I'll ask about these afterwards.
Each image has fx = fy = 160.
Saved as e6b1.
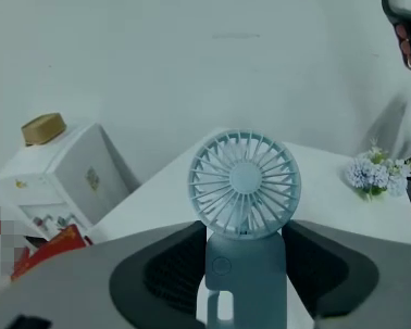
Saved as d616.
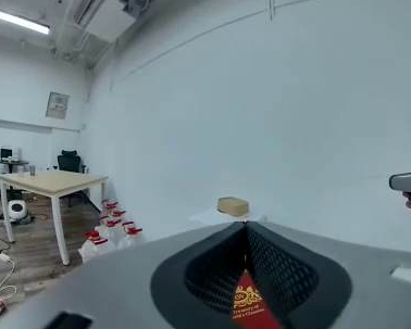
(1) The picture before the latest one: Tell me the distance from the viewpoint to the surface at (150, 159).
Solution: About 28.5 in.
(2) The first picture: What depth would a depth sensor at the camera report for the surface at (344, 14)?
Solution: Maybe 11.8 in.
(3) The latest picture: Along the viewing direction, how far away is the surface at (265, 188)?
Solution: Close to 34.4 in.
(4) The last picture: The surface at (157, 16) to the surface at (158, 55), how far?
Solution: Estimated: 35.9 in.
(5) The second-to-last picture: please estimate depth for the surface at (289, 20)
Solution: About 15.4 in.
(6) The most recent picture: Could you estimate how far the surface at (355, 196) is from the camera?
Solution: 22.3 in from the camera.
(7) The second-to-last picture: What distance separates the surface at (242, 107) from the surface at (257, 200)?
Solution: approx 22.7 in
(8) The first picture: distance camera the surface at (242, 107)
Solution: The depth is 24.0 in.
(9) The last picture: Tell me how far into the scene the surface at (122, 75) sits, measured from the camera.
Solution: Maybe 89.2 in.
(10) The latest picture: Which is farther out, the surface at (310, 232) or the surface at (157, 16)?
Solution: The surface at (157, 16), I'd say.
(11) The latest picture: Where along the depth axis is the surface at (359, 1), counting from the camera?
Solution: Roughly 15.2 in.
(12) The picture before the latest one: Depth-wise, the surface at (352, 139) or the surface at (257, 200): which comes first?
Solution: The surface at (257, 200) is nearer the lens.
